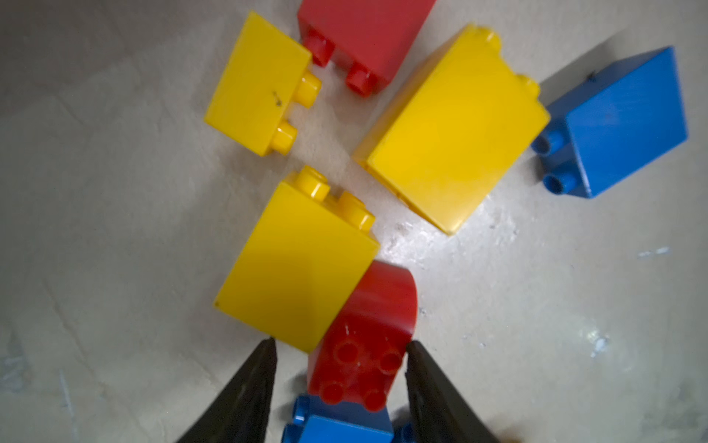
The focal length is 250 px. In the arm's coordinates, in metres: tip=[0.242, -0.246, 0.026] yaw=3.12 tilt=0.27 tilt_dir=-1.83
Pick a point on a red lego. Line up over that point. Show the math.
Red lego: at (367, 306)
Spot straight below the gripper: (338, 357)
Gap right in the image: about 0.010 m
Gap up in the image: about 0.021 m
Image right, in the arm's axes = (cos(yaw), sin(yaw)) = (cos(3.12), sin(3.12)) = (-1.000, 0.022)
Image up, in the arm's axes = (-sin(yaw), cos(yaw)) = (-0.022, -1.000)
Move = gap right * image right + gap up * image up = 0.010 * (-1.000, 0.022) + 0.021 * (-0.022, -1.000) = (-0.010, -0.021) m
Goal = tip + move = (0.242, -0.246) + (-0.010, -0.021) = (0.232, -0.267) m
Length of the move = sqrt((-0.010)^2 + (-0.021)^2) = 0.023 m
Lined up already (within 0.02 m)? 0.023 >= 0.02, so no
